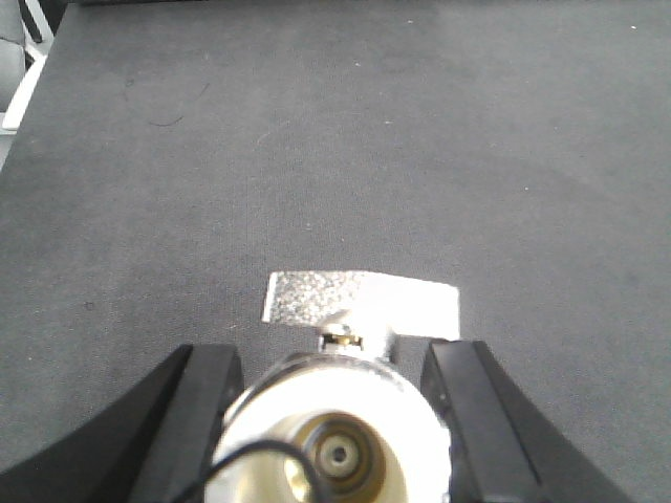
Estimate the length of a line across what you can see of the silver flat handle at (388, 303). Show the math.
True size ~ 5.0 cm
Edges: (266, 292), (458, 310)
Apparent size = sqrt((458 - 266)**2 + (310 - 292)**2) = 193 px
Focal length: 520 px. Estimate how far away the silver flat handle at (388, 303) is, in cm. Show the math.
Distance = focal length * true size / apparent size = 520 * 5.0 / 193 = 13.5 cm
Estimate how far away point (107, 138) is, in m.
0.601
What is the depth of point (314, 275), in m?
0.135
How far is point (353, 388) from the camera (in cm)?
9.9
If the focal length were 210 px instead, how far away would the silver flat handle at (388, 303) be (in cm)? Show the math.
Distance = focal length * true size / apparent size = 210 * 5.0 / 193 = 5.4 cm
